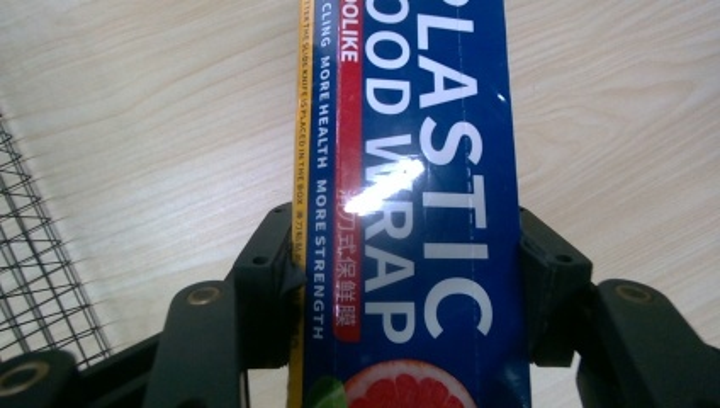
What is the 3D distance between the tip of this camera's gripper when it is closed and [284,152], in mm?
126

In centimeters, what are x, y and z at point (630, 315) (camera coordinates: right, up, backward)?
(4.5, -1.9, -6.1)

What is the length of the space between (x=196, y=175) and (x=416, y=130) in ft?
0.56

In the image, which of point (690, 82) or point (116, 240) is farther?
point (690, 82)

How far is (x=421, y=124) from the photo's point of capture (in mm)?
86

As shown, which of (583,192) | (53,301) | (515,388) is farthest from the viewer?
(583,192)

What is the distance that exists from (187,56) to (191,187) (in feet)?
0.26

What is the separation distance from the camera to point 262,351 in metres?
0.07

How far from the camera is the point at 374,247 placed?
0.08 meters

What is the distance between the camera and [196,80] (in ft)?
0.72

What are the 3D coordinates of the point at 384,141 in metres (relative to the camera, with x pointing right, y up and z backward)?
(0.006, 0.014, -0.084)

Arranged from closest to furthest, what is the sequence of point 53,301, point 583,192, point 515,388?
1. point 515,388
2. point 53,301
3. point 583,192

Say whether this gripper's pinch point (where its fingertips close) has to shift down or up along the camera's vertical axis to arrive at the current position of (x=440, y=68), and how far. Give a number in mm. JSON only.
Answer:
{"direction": "up", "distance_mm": 41}

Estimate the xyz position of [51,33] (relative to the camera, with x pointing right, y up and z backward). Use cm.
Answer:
(-17.9, 10.0, -21.3)

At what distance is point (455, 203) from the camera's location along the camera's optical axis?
8.3 centimetres

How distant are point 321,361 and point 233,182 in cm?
16.5

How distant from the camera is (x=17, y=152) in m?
0.21

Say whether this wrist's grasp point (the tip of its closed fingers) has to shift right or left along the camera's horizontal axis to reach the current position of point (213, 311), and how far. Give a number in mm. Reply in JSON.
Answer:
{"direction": "left", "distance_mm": 35}

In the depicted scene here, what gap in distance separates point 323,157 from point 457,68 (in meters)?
0.04

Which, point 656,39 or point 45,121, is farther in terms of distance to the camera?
point 656,39

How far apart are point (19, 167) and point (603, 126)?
353mm

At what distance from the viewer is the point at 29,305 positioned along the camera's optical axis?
20.1cm

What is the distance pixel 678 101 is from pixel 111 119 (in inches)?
14.13

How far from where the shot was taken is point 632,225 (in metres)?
0.23

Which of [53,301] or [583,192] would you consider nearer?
[53,301]

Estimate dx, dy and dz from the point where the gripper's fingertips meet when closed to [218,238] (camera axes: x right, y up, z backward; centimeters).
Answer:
(-9.2, -1.3, -10.0)

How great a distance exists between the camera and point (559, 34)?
0.24 m
